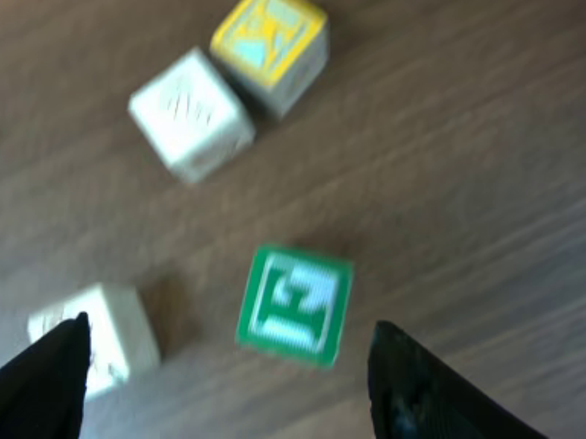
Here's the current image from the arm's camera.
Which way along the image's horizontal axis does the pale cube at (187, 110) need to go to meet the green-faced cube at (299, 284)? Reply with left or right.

Right

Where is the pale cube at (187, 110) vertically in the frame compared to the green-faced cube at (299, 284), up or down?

Up

